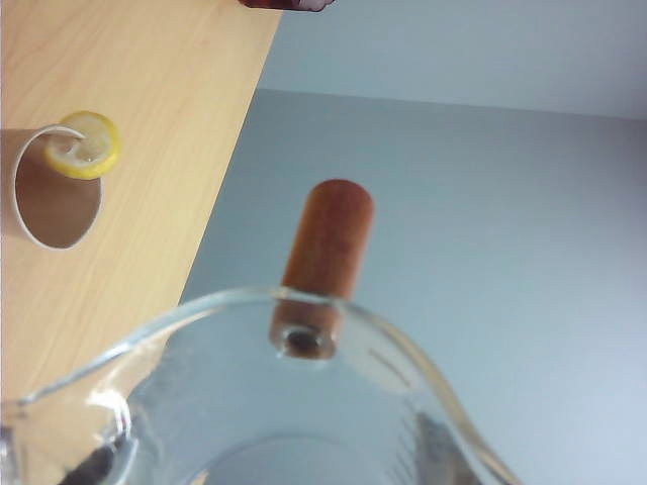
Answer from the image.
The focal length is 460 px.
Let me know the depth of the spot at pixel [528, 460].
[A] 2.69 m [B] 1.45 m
B
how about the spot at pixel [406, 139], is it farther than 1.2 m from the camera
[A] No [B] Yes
B
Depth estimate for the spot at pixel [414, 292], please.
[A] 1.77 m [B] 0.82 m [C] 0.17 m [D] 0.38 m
A
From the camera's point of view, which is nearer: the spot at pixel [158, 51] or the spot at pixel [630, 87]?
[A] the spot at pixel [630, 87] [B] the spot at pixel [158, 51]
B
